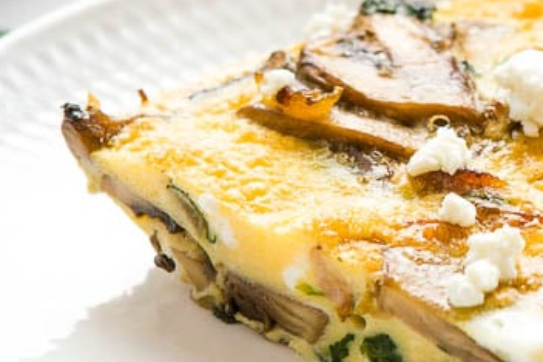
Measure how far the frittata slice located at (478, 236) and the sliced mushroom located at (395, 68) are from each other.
4.5 cm

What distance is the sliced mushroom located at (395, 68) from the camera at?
42.0 cm

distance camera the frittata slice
38.4 cm

